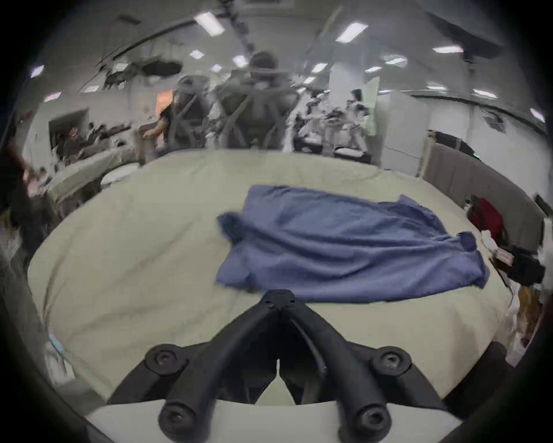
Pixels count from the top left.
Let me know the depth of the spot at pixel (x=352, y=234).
It's 29.2 cm away.

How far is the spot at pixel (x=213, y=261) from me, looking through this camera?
Its depth is about 22.3 cm.

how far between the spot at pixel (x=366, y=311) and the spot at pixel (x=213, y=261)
22.0 cm or so.

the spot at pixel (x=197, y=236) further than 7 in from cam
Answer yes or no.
yes

